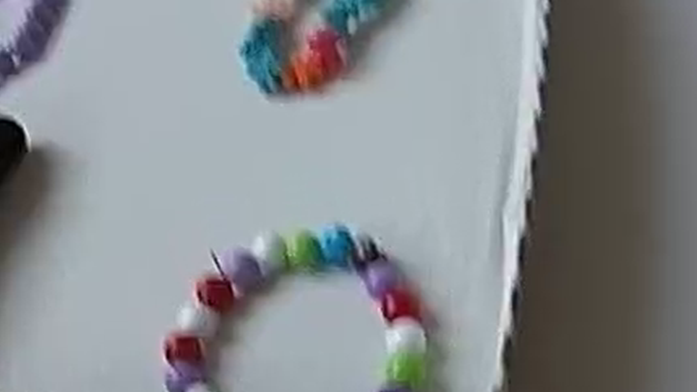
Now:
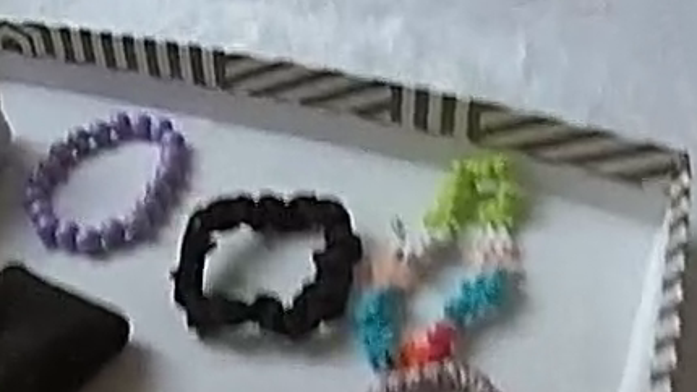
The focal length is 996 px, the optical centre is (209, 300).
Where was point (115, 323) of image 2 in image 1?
[5, 127]
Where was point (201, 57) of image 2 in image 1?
out of view
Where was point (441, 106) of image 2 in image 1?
out of view
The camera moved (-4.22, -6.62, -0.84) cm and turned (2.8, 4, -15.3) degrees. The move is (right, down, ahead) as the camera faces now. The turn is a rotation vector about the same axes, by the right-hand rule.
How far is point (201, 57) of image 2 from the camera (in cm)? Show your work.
Same point in image 1: out of view, so can't triangulate
Estimated depth: about 37.8 cm
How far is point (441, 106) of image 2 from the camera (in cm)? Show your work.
Same point in image 1: out of view, so can't triangulate
Estimated depth: about 34.5 cm
